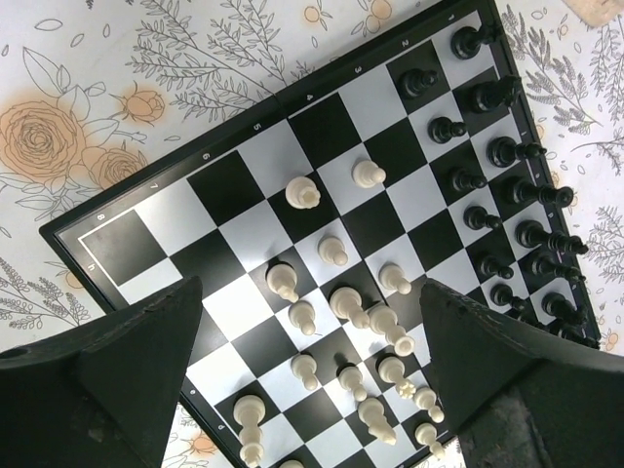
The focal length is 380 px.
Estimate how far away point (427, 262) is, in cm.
24.7
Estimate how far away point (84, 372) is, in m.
0.073
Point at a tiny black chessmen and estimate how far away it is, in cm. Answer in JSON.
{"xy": [505, 151], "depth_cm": 23.2}
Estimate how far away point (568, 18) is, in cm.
25.0
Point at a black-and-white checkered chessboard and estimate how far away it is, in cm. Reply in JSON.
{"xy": [207, 214], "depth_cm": 20.9}
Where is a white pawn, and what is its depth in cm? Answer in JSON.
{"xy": [382, 316], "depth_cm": 24.0}
